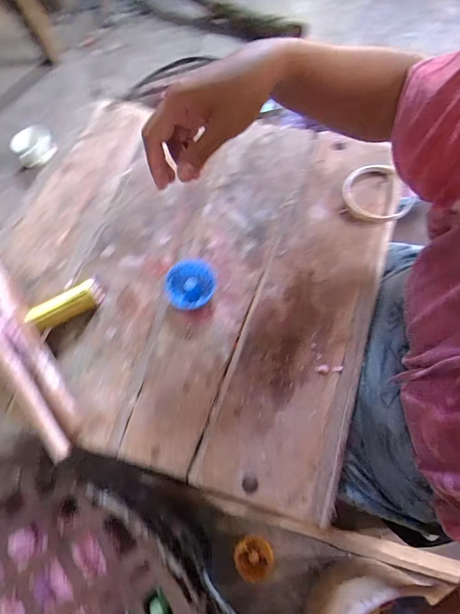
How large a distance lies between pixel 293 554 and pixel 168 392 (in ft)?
1.398

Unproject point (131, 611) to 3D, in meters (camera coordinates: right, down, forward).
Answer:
(-0.106, 0.328, 0.401)

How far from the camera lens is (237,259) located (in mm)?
489

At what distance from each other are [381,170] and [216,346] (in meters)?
0.342

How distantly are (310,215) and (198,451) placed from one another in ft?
1.096

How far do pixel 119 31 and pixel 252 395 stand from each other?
1.344 metres

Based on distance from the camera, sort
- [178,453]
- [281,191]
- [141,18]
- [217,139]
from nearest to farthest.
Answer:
1. [217,139]
2. [178,453]
3. [281,191]
4. [141,18]

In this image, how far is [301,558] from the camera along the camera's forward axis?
63.2 centimetres

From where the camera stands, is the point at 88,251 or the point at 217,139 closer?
the point at 217,139

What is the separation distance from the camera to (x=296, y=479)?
15.14 inches

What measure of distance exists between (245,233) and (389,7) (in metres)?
1.048

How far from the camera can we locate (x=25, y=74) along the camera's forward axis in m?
1.125

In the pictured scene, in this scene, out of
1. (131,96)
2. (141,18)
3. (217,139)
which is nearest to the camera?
(217,139)

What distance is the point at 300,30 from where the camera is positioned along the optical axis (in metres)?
1.039

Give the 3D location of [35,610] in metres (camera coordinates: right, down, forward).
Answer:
(-0.220, 0.342, 0.419)

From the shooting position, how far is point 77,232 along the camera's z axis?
517 millimetres

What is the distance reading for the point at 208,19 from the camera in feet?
3.630

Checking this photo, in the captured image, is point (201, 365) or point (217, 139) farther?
point (201, 365)

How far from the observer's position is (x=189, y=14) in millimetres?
1183

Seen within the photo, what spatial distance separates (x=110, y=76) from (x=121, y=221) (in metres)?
0.887

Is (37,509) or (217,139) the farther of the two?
(37,509)

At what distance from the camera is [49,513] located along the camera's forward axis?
1.410 feet

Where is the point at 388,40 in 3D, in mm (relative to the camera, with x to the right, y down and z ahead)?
(463, -778, 1085)
